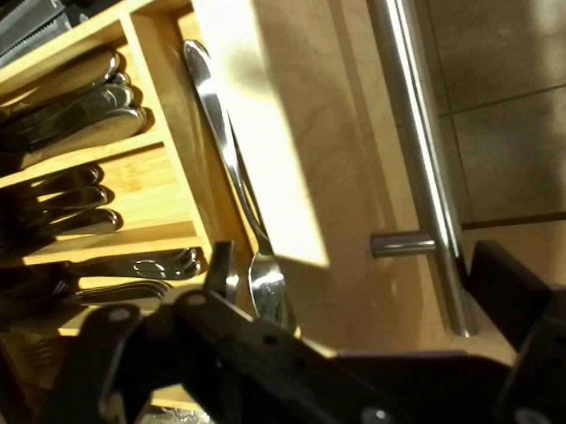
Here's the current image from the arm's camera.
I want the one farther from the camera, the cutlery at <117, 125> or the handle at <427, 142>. cutlery
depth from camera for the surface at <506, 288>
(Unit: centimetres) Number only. 13.8
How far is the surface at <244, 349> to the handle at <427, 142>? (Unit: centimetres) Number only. 9.9
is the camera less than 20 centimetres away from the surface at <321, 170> yes
